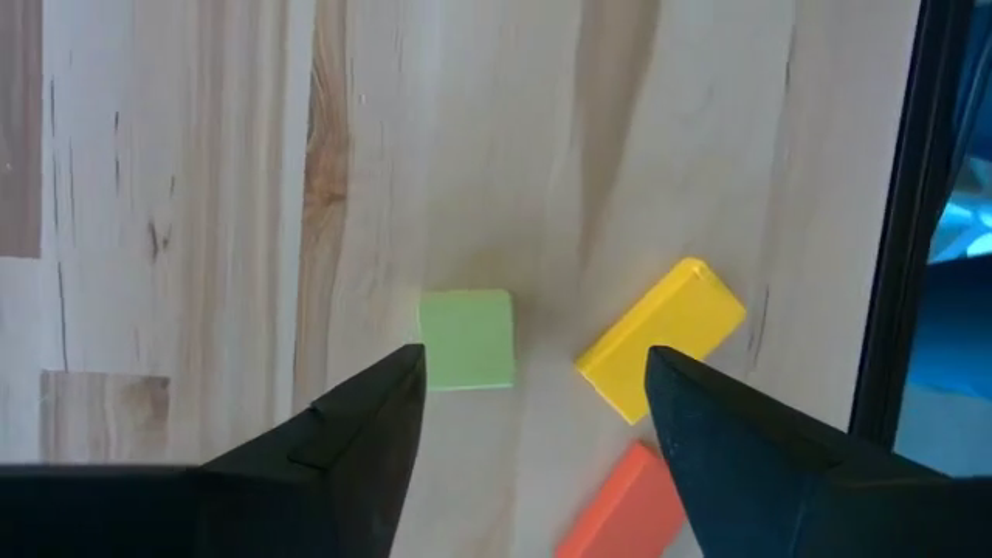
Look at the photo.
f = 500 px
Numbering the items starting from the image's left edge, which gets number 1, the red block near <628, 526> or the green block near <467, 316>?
The green block.
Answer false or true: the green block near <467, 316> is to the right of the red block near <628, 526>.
False.
